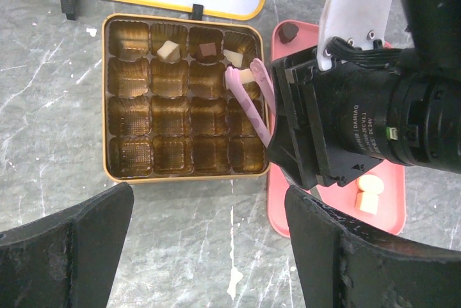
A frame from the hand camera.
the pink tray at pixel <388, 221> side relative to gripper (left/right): Right
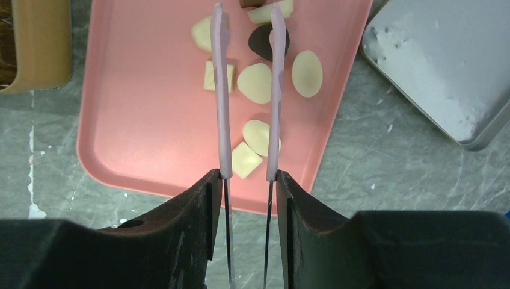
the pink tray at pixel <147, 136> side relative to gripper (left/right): Left
